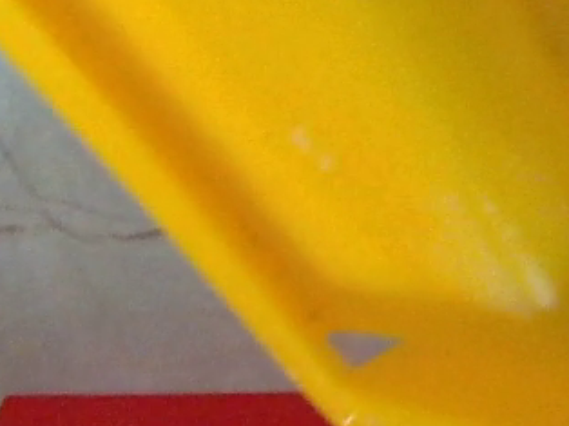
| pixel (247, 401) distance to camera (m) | 0.084 |
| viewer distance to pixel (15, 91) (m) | 0.070 |
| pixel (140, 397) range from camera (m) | 0.085 |
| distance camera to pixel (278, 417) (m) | 0.081 |
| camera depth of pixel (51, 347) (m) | 0.083 |
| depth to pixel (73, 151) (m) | 0.073 |
